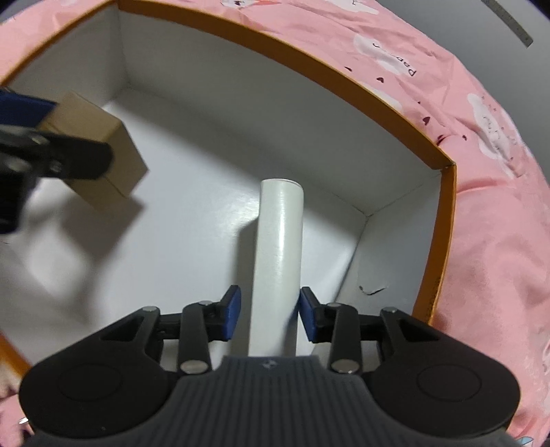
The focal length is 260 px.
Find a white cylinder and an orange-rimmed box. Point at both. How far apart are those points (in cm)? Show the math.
White cylinder: at (280, 260), depth ≈ 12.9 cm
Orange-rimmed box: at (343, 75), depth ≈ 13.8 cm
Difference across the image ≈ 12.1 cm
Depth difference = 13.8 − 12.9 = 0.9 cm
Straight-line distance = √(difference across the image² + depth difference²) = √(12.1² + 0.9²) = 12.1 cm
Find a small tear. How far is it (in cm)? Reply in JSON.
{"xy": [373, 290], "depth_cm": 17.3}
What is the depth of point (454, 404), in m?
0.036
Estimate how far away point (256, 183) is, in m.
0.225
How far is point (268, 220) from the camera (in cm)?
13.6
